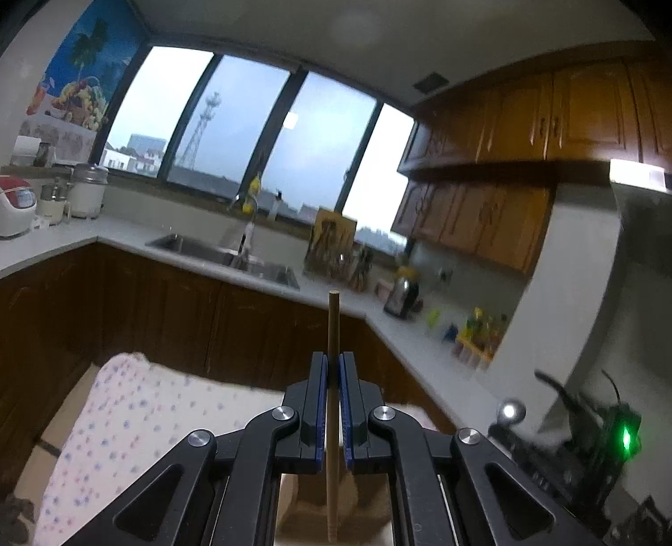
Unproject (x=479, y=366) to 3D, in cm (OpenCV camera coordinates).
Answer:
(62.9, 39.9, 102.6)

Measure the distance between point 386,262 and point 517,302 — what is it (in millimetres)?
1072

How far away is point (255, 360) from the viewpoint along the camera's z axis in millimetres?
1278

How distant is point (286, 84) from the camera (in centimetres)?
168.2

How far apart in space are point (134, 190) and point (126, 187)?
0.079m

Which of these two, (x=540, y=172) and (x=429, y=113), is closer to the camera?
(x=540, y=172)

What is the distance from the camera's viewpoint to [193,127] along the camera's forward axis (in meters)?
1.592

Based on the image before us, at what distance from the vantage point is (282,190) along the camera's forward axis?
1.877m

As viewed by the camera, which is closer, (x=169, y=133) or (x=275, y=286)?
(x=275, y=286)

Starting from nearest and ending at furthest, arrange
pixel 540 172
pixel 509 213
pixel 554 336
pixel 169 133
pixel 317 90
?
pixel 554 336
pixel 540 172
pixel 509 213
pixel 169 133
pixel 317 90

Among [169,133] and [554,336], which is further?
[169,133]

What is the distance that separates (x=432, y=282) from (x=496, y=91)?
1362 mm

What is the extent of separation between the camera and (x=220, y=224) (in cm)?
163.1

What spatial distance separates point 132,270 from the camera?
1.019 meters

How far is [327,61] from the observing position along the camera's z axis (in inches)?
62.47

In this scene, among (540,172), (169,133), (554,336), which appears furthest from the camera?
(169,133)

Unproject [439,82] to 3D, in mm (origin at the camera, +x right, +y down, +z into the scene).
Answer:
(686, -1282, 1406)

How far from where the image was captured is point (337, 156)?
1.932 m

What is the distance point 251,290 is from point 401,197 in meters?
1.487

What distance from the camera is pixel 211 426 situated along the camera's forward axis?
0.396m

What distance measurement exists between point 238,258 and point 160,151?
108.5 centimetres

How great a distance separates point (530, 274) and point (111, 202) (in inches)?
95.70

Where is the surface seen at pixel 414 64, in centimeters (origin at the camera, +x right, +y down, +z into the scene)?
(49.9, -133.8, 131.0)
